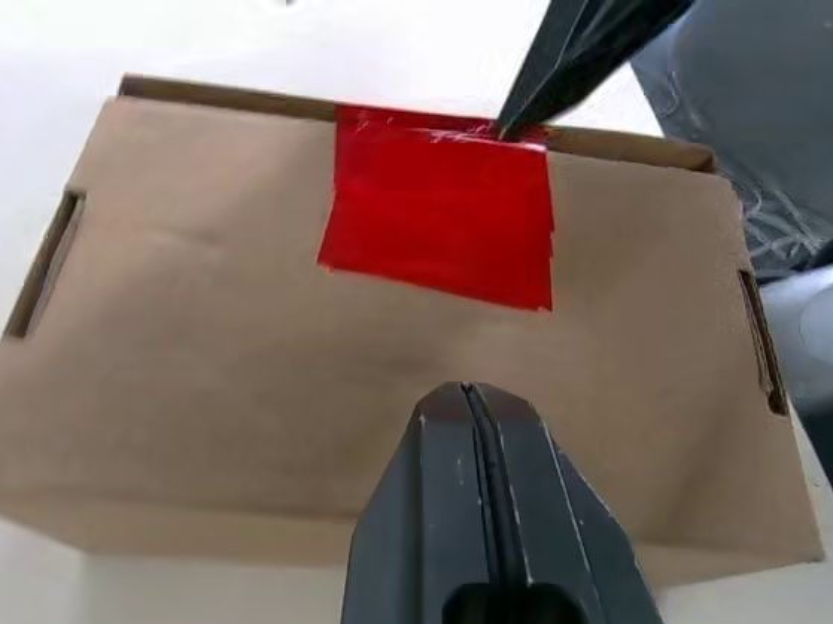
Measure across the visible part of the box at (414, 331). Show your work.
Real span ≈ 14.3 cm
Opposite edges: (15, 308), (770, 352)
Span in the image = √((770 − 15)² + (352 − 308)²) = 756 px
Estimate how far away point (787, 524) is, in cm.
10.3
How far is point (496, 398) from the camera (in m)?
0.087
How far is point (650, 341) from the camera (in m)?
0.114
